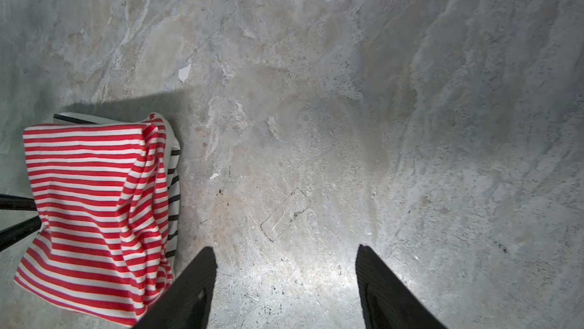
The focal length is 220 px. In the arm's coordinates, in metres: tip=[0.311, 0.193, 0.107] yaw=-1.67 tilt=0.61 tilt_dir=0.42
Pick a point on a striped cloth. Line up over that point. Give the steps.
Striped cloth: at (104, 175)
Going straight down, the gripper lands at: (319, 202)
Error right in the image: about -0.211 m
Error up in the image: about 0.019 m
Image right, in the arm's axes = (cos(yaw), sin(yaw)) = (cos(-1.67), sin(-1.67)) = (-0.099, -0.995)
Image up, in the arm's axes = (-sin(yaw), cos(yaw)) = (0.995, -0.099)
Move = error right * image right + error up * image up = -0.211 * (-0.099, -0.995) + 0.019 * (0.995, -0.099) = (0.040, 0.208) m
New position = tip + move = (0.311, 0.193) + (0.040, 0.208) = (0.351, 0.401) m
Length of the move = sqrt(0.040^2 + 0.208^2) = 0.212 m
Lined up already (within 0.02 m)? 0.212 >= 0.02, so no
